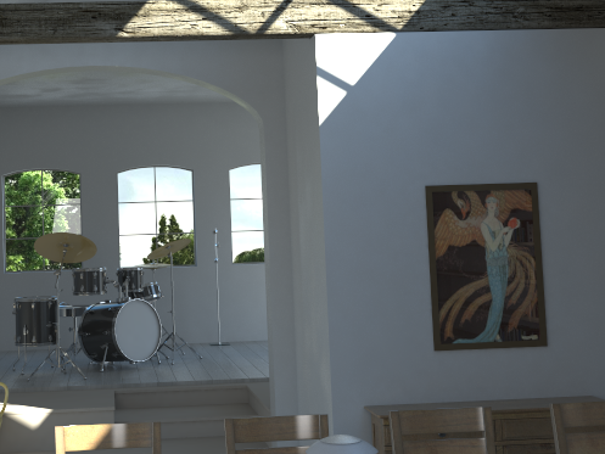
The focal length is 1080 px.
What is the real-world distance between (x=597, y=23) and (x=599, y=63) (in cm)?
27

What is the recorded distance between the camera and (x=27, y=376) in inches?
408

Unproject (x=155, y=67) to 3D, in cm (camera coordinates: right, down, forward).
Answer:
(-111, -120, 803)

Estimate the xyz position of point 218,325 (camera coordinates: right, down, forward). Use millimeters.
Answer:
(-1006, 1172, 12978)

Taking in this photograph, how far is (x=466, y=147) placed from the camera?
7119mm

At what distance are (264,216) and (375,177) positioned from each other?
1531 mm

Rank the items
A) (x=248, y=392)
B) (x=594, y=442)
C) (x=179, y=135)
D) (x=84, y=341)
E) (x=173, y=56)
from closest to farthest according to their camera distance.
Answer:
(x=594, y=442), (x=173, y=56), (x=248, y=392), (x=84, y=341), (x=179, y=135)

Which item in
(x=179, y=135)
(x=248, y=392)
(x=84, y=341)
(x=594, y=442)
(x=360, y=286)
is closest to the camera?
(x=594, y=442)

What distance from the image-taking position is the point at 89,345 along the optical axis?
10.9 metres

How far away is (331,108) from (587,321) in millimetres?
2134

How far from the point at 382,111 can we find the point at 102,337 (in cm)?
482

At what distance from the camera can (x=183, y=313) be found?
13.2m

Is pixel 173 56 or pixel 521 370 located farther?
pixel 173 56

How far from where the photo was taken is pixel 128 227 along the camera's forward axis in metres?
13.2

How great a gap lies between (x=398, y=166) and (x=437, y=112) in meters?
0.44

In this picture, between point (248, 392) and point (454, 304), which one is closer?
point (454, 304)

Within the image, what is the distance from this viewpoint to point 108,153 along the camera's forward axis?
42.8 ft

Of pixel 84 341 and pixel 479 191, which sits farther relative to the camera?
pixel 84 341

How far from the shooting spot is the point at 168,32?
6.80 metres

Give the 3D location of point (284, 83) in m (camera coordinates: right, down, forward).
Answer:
(-0.14, -1.09, 8.20)

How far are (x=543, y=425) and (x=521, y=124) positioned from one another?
1889 millimetres

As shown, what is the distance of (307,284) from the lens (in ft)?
24.9

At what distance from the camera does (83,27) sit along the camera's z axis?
6.70 metres
